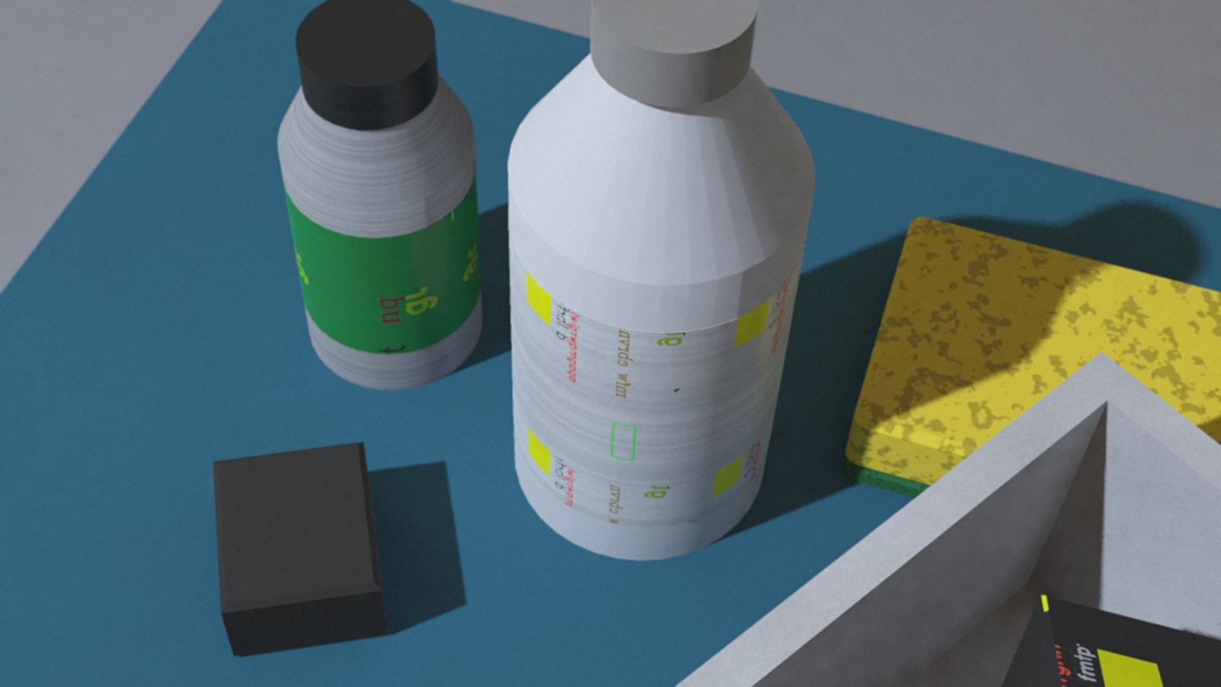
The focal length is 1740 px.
closer to camera: pixel 685,683 or the bottle @ 382,196? Answer in a sentence.
Measured from the camera, the closer of pixel 685,683 and the bottle @ 382,196 is pixel 685,683.
Length of the straight line joining the bottle @ 382,196 and the block @ 297,549? No need to be exact. Answer in a sentence.
The straight-line distance between the bottle @ 382,196 and the block @ 297,549 is 0.08 m.
Find out if pixel 865,482 is farther than 0.9 m from the camera
Write 1 for yes and 0 for no.
0
Looking at this photo, would you say the block @ 297,549 is nearer to the camera than pixel 311,4? Write 1 for yes and 0 for no.
1
Out of pixel 908,519 and pixel 354,189, which is closer in? Answer in a sentence.
Looking at pixel 908,519 and pixel 354,189, the camera sits closer to pixel 908,519.
Quick one: depth of pixel 503,249? No need to be exact. Answer in a sentence.
In camera coordinates, pixel 503,249 has a depth of 0.47 m.
